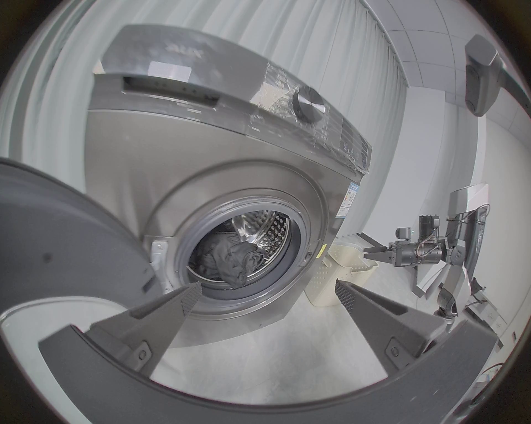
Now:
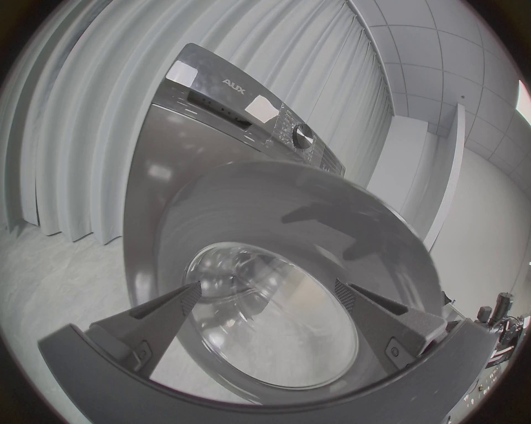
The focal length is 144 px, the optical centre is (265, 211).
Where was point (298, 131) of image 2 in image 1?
[300, 98]
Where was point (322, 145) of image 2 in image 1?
[338, 116]
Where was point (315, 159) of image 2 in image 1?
[332, 137]
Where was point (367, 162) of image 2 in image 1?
[387, 138]
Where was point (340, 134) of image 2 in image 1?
[355, 109]
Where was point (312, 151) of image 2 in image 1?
[326, 126]
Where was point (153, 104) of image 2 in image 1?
[87, 112]
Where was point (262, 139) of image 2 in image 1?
[244, 116]
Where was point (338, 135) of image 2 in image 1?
[353, 111]
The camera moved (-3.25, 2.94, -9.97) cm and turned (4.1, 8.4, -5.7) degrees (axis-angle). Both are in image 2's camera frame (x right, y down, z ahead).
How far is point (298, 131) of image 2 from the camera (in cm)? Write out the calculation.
In image 1: (300, 98)
Lens distortion: too large to triangulate
Depth by eye ~ 28.8 cm
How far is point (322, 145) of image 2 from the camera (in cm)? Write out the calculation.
In image 1: (338, 116)
Lens distortion: too large to triangulate
Depth by eye ~ 37.0 cm
